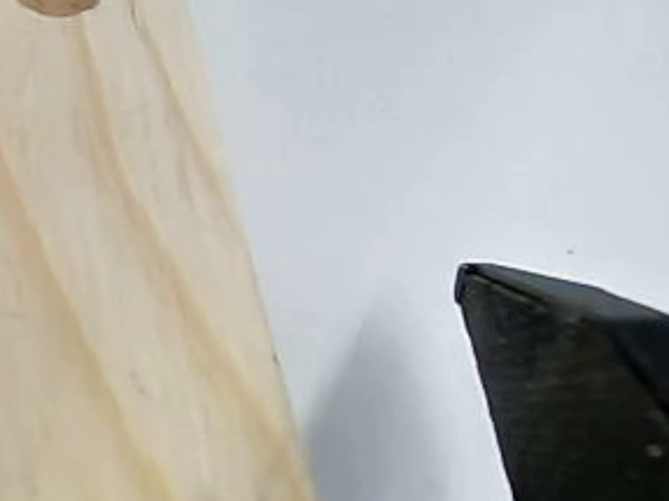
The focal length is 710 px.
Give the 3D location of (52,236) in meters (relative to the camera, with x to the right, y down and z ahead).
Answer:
(-0.030, -0.001, 0.072)

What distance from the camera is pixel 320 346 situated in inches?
4.25

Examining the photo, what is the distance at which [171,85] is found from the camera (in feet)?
0.28

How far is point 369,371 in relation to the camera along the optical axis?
0.11 meters

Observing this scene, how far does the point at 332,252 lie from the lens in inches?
4.53

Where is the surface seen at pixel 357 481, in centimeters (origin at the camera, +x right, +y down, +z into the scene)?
(0.3, 3.2, 10.1)

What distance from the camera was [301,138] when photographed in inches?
4.83

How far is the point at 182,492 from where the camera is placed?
0.217 ft

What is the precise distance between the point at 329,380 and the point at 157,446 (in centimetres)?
4.3

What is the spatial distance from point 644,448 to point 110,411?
0.05 m

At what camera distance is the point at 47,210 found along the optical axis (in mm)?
73

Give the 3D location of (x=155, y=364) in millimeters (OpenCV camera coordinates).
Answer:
(-18, 12, 71)

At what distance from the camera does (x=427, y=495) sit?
0.10m

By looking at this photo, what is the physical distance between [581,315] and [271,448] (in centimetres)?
3.4

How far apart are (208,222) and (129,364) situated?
1.9 cm

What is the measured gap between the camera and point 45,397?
63 mm
